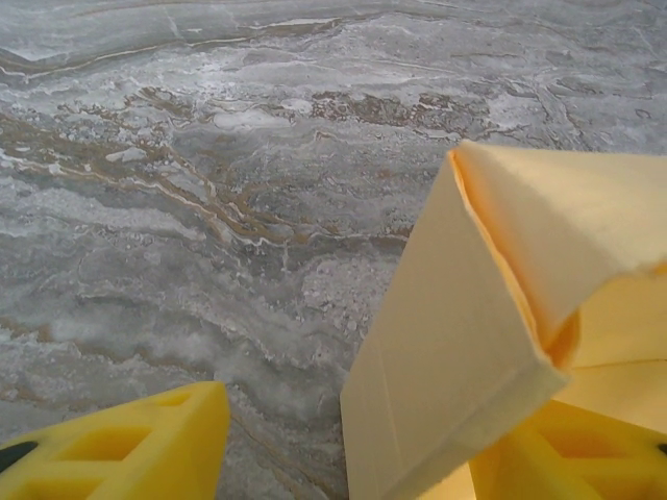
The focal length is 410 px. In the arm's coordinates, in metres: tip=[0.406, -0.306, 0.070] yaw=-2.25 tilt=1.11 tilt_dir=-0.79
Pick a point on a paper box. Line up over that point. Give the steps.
Paper box: pixel (447, 344)
Spot straight below the gripper: (312, 450)
Error right in the picture ≈ 0.011 m
Error up in the picture ≈ 0.001 m
Picture right, in the arm's axes = (cos(yaw), sin(yaw)) = (cos(-2.25), sin(-2.25)) = (-0.628, -0.778)
Picture up, in the arm's axes = (-sin(yaw), cos(yaw)) = (0.778, -0.628)
Move = error right · picture right + error up · picture up = 0.011 · (-0.628, -0.778) + 0.001 · (0.778, -0.628) = (-0.006, -0.009) m
Target = tip + move = (0.406, -0.306) + (-0.006, -0.009) = (0.400, -0.315) m
Length of the move = √((-0.006)² + (-0.009)²) = 0.011 m
Already lined up (within 0.02 m)? 0.011 < 0.02, so yes
